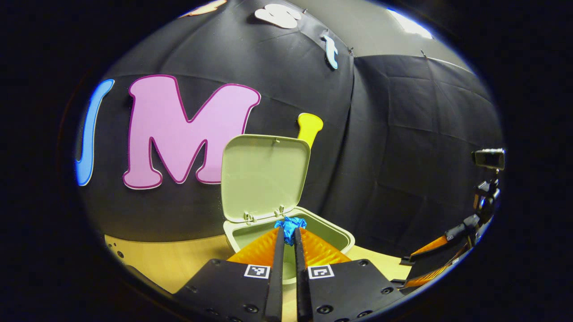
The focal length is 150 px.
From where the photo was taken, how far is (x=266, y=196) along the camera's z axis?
28.4cm

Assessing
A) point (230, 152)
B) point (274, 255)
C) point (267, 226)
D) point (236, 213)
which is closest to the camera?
point (274, 255)

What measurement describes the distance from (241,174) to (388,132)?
0.796 m

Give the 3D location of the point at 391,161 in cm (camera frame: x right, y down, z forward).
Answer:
(56.3, -2.1, 63.2)

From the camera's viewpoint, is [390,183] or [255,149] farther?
[390,183]

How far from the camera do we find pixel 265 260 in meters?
0.074

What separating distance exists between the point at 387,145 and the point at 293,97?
1.948 ft

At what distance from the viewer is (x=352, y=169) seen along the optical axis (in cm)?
76.4

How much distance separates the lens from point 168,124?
20.9cm

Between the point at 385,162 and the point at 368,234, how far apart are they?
48.7 cm

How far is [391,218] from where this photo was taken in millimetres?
592

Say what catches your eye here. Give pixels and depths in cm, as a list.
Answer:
- blue crumpled paper (290, 225): 14.5 cm

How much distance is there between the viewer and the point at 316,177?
68.1 centimetres

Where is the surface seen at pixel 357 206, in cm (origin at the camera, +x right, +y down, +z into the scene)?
(40.7, 27.6, 73.6)

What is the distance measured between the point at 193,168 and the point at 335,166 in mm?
720

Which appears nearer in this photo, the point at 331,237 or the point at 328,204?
the point at 331,237

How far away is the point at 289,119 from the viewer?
1.478 feet

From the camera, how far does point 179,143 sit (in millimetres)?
243
